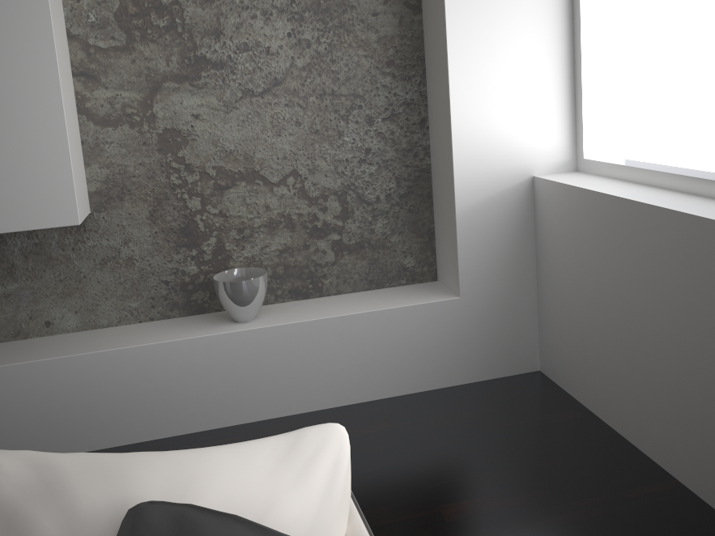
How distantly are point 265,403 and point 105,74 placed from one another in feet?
4.77

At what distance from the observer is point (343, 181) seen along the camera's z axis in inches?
121

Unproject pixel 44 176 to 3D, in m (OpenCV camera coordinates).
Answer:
(-1.11, -0.33, 2.55)

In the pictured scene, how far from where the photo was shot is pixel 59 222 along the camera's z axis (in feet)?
8.52

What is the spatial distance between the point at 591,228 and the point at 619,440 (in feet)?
2.47

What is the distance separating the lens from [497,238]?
9.85ft

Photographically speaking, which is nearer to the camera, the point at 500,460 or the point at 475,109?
the point at 500,460

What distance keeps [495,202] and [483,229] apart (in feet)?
0.41

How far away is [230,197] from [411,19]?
42.9 inches

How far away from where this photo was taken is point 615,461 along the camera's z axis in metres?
2.45

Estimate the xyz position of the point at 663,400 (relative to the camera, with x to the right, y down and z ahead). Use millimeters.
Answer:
(984, 423, 2322)

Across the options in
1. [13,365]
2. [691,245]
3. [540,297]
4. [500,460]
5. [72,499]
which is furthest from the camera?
[540,297]

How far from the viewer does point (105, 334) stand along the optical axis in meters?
2.92

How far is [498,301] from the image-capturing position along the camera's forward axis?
3.07m

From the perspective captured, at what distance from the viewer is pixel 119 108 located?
9.21ft

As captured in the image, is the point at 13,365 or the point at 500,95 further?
the point at 500,95

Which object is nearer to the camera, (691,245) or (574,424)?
(691,245)

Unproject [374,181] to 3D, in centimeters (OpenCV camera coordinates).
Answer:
(8, -38, 312)

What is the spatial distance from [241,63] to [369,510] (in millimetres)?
1760

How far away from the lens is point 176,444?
2822 millimetres

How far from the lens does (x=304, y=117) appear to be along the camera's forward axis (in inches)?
117

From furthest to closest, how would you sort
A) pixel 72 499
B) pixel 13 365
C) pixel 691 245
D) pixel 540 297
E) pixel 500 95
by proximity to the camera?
pixel 540 297, pixel 500 95, pixel 13 365, pixel 691 245, pixel 72 499

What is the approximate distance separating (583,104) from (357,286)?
1.25 metres
